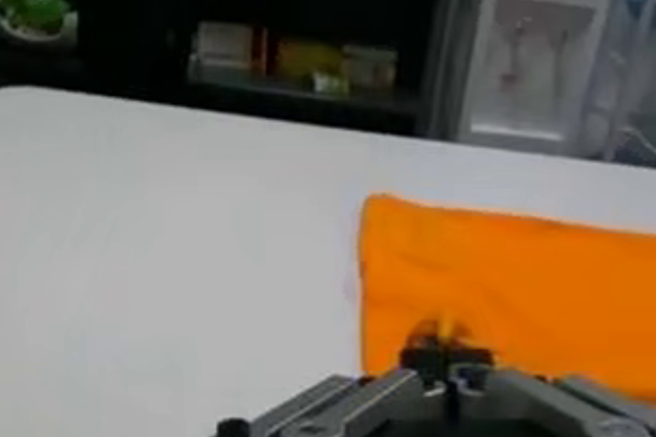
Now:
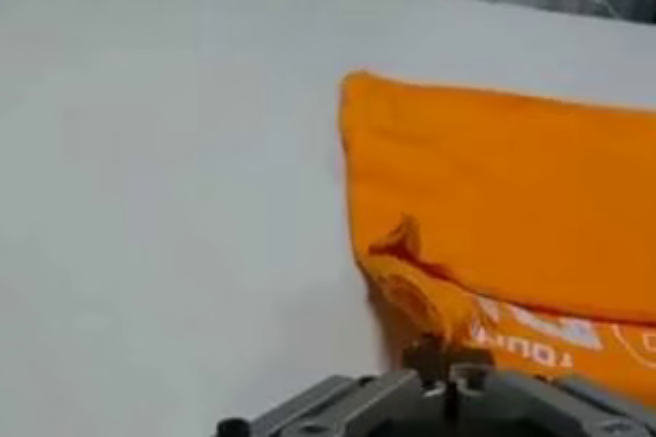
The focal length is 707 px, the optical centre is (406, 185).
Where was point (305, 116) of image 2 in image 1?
[309, 302]
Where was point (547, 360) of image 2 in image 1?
out of view
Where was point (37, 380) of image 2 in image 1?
out of view
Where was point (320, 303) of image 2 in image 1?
out of view
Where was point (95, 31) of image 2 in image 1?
[79, 190]
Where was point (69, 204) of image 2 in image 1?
out of view
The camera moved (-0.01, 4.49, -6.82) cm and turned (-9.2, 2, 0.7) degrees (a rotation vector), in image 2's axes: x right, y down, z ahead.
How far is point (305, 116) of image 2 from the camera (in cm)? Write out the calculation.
In image 1: (309, 302)
Lens distortion: small
With the camera's turn undone = (309, 302) rotated by (9.2, -2, -0.7) degrees = (286, 189)
Disparity in y = 189 - 116 = 73 px
Pixels from centre = 189 - 185 = 4 px
Depth = (focal length × move down - pixels from centre × move ahead) / disparity = (707 × 4.49 - 4 × (-6.82)) / 73 = (3174.43 - (-27.28)) / 73 = 3201.71 / 73 = 43.9 cm
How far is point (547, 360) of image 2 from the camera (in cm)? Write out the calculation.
In image 1: out of view, so can't triangulate
Depth ≈ 28.4 cm
